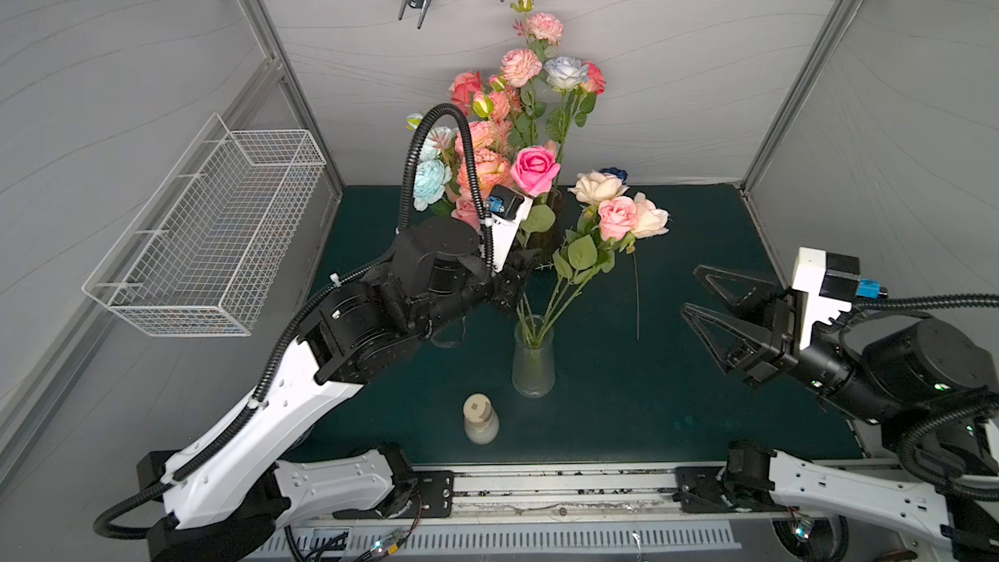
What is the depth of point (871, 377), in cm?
38.4
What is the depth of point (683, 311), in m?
0.435
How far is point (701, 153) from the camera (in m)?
1.195
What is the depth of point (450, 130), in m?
0.641
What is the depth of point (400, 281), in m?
0.402
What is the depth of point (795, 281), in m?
0.380
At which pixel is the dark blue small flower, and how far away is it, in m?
(612, 170), 1.229 m
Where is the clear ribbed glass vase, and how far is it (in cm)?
(533, 375), 88.0 cm
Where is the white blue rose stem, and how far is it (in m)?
(563, 74), 0.773 m
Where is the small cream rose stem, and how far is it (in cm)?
(591, 188), 65.2 cm
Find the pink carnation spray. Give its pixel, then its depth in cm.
(505, 100), 80.2 cm
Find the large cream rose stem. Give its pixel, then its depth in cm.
(651, 221), 61.6 cm
